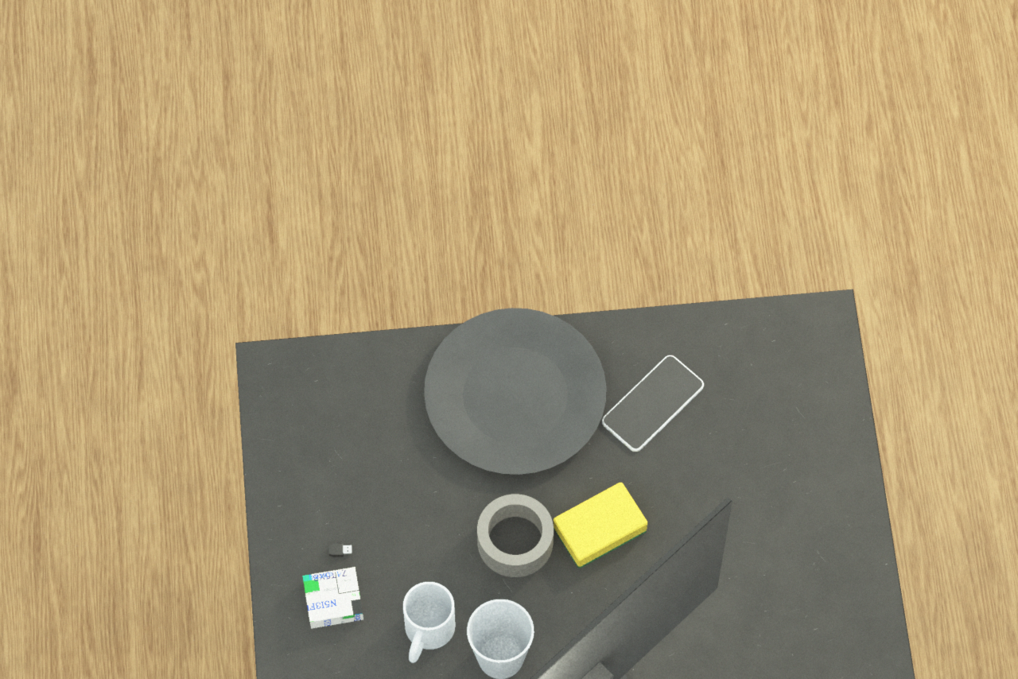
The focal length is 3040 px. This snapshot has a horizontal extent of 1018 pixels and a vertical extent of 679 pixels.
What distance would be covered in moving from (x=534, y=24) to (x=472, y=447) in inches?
55.44

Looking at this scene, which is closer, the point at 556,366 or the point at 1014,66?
the point at 556,366

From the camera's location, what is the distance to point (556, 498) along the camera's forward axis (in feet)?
14.15

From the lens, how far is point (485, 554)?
4.24 meters

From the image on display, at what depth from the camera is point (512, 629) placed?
165.05 inches

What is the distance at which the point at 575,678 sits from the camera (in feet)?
12.75

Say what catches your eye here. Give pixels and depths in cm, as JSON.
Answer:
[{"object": "mug", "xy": [428, 617], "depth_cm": 423.3}, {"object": "phone", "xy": [652, 403], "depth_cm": 436.5}]

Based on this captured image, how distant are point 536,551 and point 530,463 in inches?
5.83

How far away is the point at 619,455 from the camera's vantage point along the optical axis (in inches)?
170.87

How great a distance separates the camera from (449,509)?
430.6cm

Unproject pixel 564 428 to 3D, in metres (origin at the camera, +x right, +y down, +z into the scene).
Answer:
(0.079, 0.127, 4.349)

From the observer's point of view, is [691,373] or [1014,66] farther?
[1014,66]

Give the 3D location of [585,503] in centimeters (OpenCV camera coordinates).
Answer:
(10.8, 23.1, 427.2)

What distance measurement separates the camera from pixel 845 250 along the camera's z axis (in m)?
5.34

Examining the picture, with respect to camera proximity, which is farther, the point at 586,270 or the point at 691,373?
the point at 586,270

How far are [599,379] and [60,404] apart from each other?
123.7 cm

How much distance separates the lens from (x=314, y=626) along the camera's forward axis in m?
4.23

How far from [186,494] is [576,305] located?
752 millimetres
